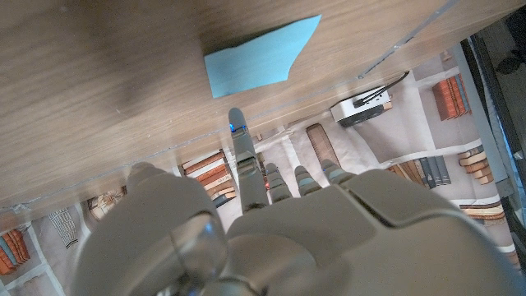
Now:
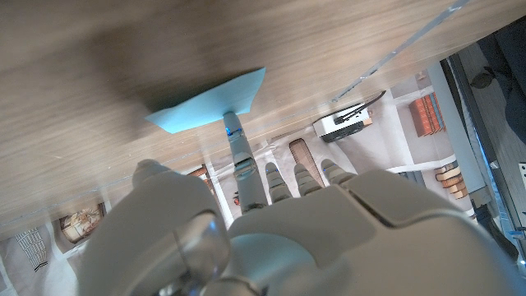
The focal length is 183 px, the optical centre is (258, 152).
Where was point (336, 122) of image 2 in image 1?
[355, 106]
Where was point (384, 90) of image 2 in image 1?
[406, 71]
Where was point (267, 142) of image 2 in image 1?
[284, 127]
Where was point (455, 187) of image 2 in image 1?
[480, 173]
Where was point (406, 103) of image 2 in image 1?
[429, 85]
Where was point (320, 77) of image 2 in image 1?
[360, 40]
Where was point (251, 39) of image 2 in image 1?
out of view
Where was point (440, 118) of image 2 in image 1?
[466, 101]
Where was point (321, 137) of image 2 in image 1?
[339, 122]
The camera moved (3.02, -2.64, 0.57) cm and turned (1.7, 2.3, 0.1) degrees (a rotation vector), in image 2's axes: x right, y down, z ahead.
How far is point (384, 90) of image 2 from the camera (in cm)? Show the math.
Match in image 1: (406, 71)
Lens distortion: small, but non-square pixels can throw off triangulation
Estimated depth ≈ 46.4 cm
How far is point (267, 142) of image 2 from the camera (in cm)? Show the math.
Match in image 1: (284, 127)
Lens distortion: small
Without the rotation = (284, 127) rotated by (-1.7, -2.3, -0.1) degrees = (276, 133)
Parallax in x = 276 − 267 = 9 px, too small to triangulate
Estimated depth ≈ 58.7 cm
